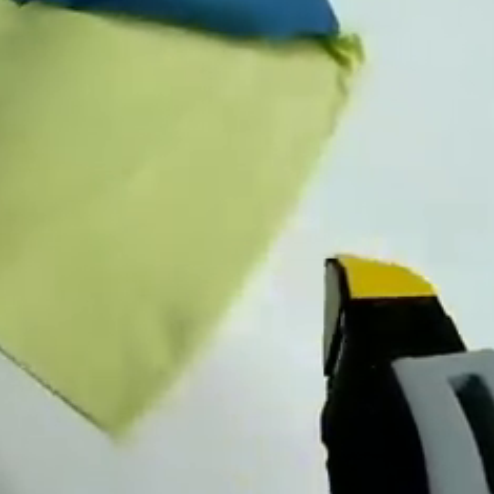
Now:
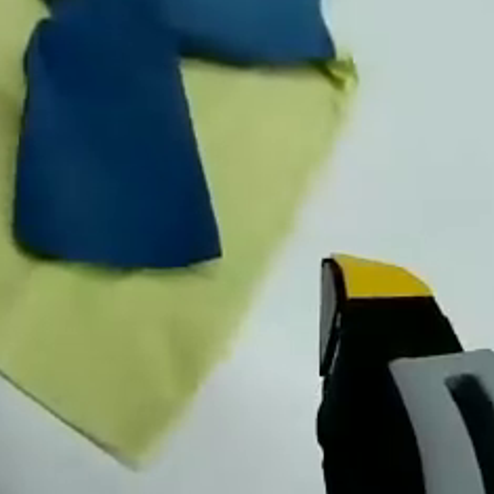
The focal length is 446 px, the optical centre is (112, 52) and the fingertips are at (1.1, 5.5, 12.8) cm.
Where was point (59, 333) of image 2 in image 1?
[51, 302]
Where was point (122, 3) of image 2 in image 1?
out of view
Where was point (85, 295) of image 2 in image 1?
[79, 265]
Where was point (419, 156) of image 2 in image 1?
[423, 140]
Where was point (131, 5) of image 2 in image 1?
out of view
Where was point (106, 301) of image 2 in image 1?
[100, 272]
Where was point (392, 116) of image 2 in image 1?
[397, 99]
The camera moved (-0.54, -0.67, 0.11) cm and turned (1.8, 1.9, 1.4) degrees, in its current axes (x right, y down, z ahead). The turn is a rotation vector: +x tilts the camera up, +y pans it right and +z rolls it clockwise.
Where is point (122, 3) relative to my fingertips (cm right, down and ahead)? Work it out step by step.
In image 1: out of view, so can't triangulate
Depth by eye ≈ 24.2 cm
Right of the camera = (x - centre x) * depth / focal length = (122 - 112) * 24.2 / 446 = 0.5 cm
Down from the camera = (y - centre y) * depth / focal length = (3 - 52) * 24.2 / 446 = -2.7 cm
From the fingertips = (right, down, depth) - fingertips = (0.5, -2.7, 24.2) - (1.1, 5.5, 12.8) = (-0.6, -8.2, 11.4) cm
Is that point where the fingertips would close? no
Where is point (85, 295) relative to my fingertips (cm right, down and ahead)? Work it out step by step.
In image 1: (79, 265)
Lens distortion: large, but it has little effect on this depth
Without the rotation = (79, 265) rotated by (-1.8, -1.9, -1.4) degrees = (69, 284)
Disparity in x = 69 - 85 = -16 px
Pixels from centre = 69 - 112 = -43 px
Depth = (focal length * move right - pixels from centre * move ahead) / disparity = (446 * (-0.54) - (-43) * 0.11) / (-16) = (-240.84 - (-4.73)) / (-16) = -236.11 / (-16) = 14.8 cm
Right of the camera ≈ -1.0 cm
Down from the camera ≈ 9.0 cm
From the fingertips = (right, down, depth) - fingertips = (-1.0, 9.0, 14.8) - (1.1, 5.5, 12.8) = (-2.1, 3.5, 2.0) cm
Is that point where the fingertips would close? no
